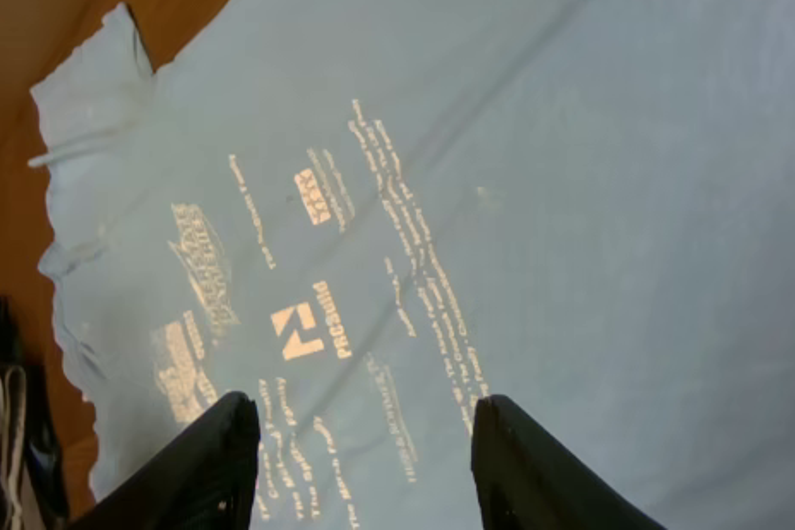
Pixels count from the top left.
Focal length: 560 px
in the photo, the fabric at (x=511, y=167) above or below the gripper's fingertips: above
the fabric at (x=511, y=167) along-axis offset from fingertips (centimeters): 23
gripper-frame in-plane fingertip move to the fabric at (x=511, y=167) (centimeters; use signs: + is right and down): 8, 3
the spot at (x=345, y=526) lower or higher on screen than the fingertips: lower
